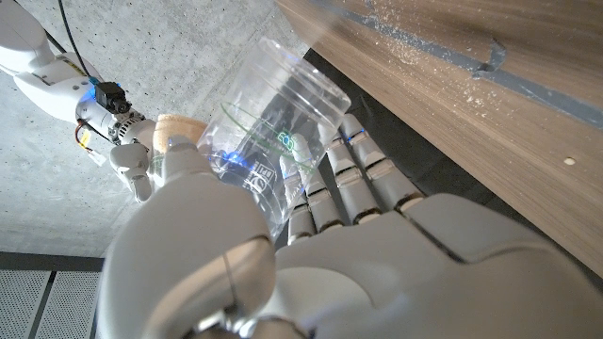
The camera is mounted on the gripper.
100 centimetres: is the spot at pixel <164, 71> farther than that from the camera?
no
10 centimetres: is the spot at pixel <311, 278> farther than that from the camera?
no
30 centimetres: is the spot at pixel <385, 114> farther than that from the camera?
yes
9 centimetres: is the spot at pixel <525, 153> farther than that from the camera?
yes
14 centimetres: is the spot at pixel <448, 60> farther than that from the camera?
yes
30 centimetres: is the spot at pixel <498, 34> farther than that from the camera?
no
Could you tell me how far apart the spot at pixel <133, 72> and the spot at pixel <164, 71> really are in centimetres? Digits only.
9.8
